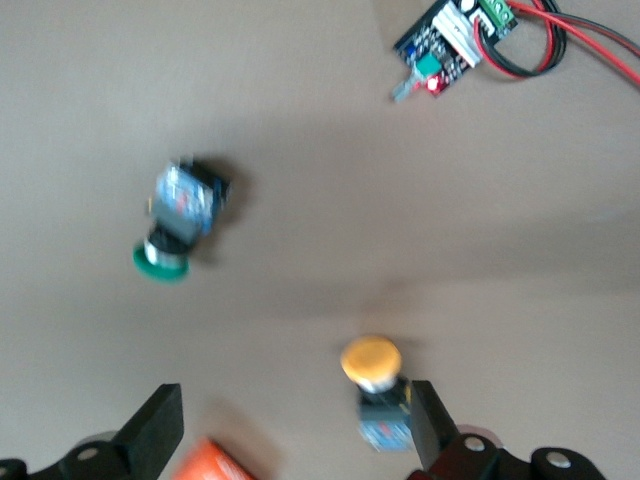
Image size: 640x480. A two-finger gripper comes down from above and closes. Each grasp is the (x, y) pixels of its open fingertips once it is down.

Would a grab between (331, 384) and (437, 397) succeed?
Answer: Yes

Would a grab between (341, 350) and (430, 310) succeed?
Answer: No

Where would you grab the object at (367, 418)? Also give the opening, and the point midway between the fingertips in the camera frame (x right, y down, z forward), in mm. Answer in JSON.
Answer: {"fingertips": [[346, 388], [421, 386]], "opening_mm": 55, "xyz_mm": [44, 105, 283]}

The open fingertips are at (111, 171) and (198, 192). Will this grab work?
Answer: No

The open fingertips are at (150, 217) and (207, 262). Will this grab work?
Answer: Yes

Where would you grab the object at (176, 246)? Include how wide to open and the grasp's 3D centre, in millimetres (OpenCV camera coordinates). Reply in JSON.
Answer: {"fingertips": [[150, 193], [224, 244]], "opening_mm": 61, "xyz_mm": [-93, -17, 265]}

